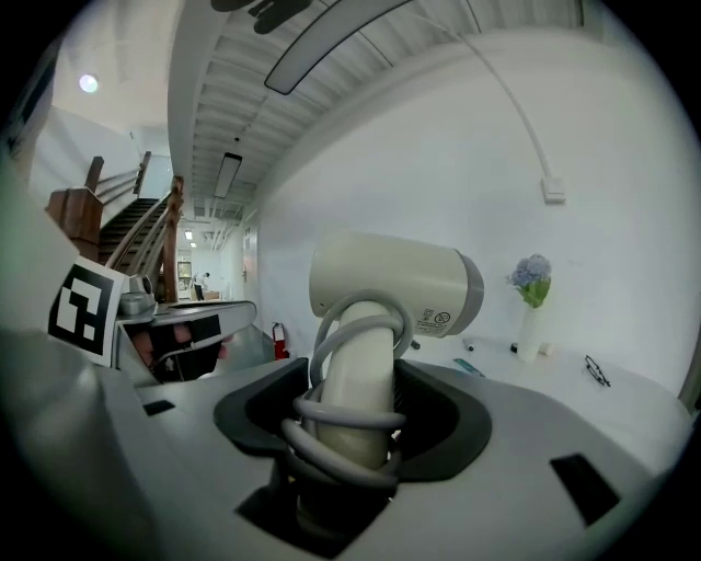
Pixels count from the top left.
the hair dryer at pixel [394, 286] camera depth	0.10 m.
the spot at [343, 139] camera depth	1.03 m.
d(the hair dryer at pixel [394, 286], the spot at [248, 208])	3.94 m.
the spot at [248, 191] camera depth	2.65 m.
